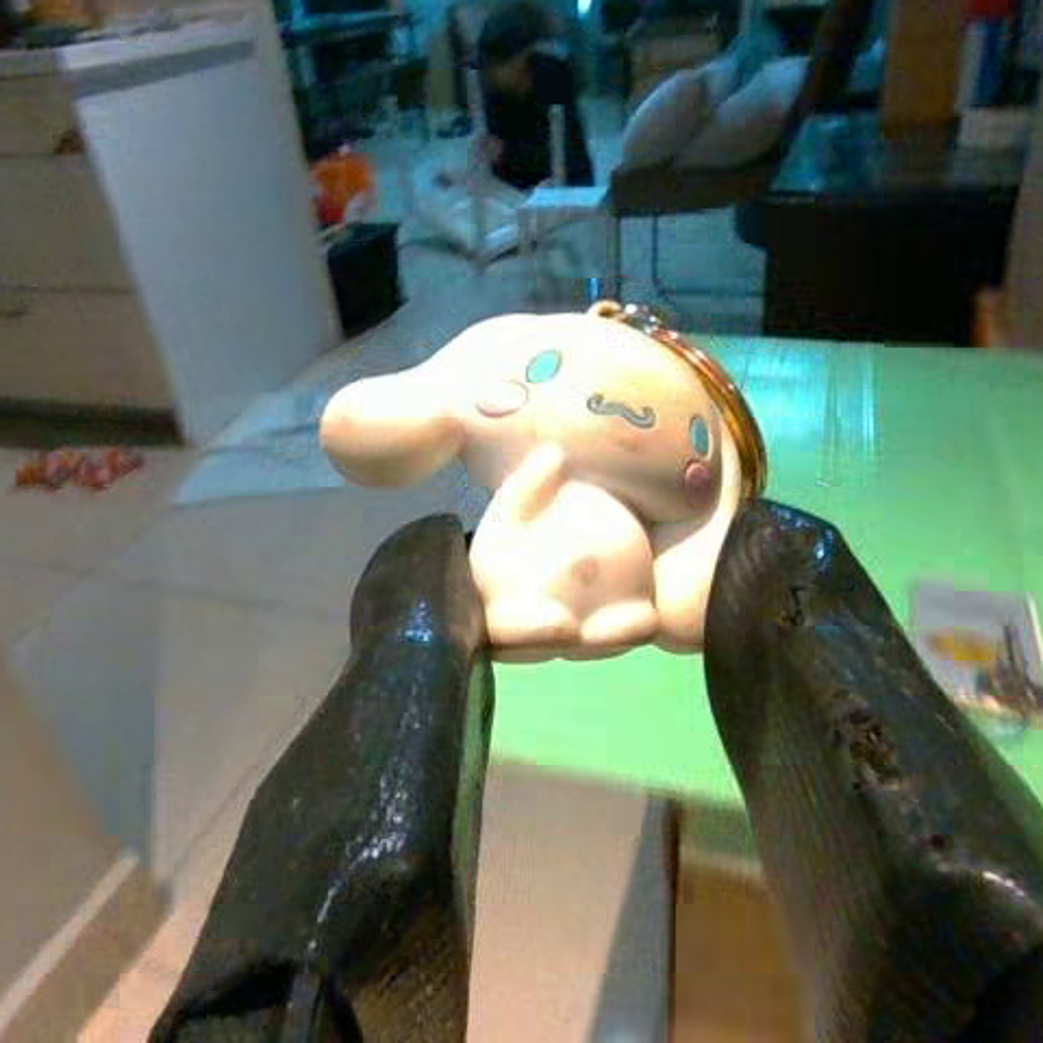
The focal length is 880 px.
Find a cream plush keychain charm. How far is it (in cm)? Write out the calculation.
Pixel: (611, 435)
Endpoints: (459, 335), (703, 624)
Size in the image = sqrt((703 - 459)^2 + (624 - 335)^2) = 378 px
Real size: about 4.6 cm
Depth = focal length * real size / size in the image = 880 * 4.6 / 378 = 10.7 cm
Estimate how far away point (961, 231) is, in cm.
93.2
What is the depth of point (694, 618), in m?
0.10
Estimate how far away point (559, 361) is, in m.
0.10
